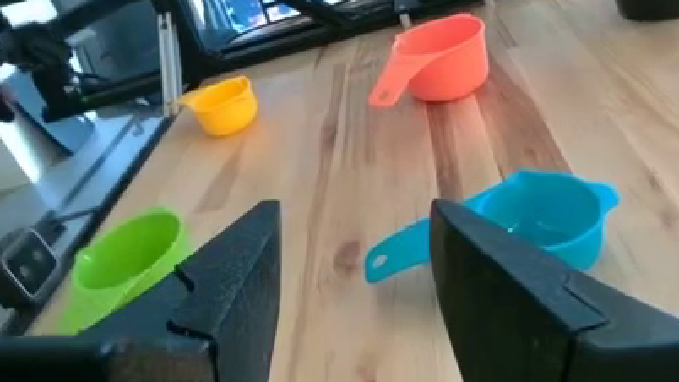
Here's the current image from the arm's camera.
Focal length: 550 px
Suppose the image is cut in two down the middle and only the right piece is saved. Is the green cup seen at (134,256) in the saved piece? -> no
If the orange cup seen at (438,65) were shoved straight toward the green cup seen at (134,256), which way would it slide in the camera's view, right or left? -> left
